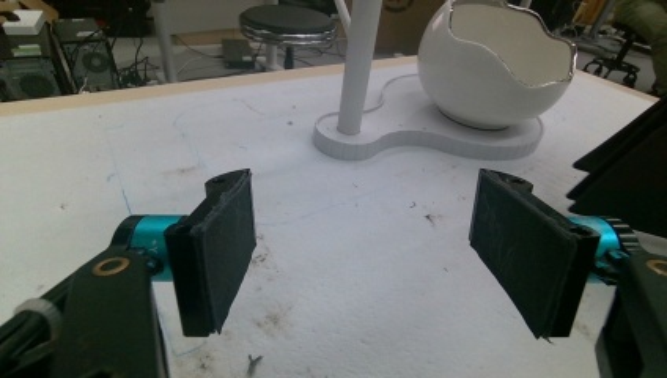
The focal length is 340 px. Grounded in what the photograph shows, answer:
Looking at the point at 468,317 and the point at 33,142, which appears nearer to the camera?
the point at 468,317

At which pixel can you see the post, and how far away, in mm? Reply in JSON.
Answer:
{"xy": [357, 66], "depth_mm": 256}

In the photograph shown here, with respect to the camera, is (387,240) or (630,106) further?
(630,106)

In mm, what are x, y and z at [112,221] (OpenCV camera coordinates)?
(-133, 19, 203)

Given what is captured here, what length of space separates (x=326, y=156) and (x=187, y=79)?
5.921 feet

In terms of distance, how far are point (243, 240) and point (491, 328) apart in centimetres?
14.7

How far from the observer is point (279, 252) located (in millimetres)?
199

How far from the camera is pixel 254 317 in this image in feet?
0.55

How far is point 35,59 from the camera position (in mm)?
1047

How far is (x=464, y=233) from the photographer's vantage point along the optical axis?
0.23 metres

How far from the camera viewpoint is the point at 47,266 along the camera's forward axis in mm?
175

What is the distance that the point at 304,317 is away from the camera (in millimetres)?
169

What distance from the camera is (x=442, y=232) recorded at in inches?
8.96

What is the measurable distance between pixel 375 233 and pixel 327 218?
0.107ft

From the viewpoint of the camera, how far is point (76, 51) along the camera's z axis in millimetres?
1250

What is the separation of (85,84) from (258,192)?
145.0cm

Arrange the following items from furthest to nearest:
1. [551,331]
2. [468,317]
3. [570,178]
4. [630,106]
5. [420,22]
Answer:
[420,22] → [630,106] → [570,178] → [468,317] → [551,331]

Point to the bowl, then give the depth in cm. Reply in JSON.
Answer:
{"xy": [493, 66], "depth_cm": 26.5}

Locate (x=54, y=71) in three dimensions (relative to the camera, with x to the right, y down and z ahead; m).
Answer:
(-0.902, -0.379, 1.093)
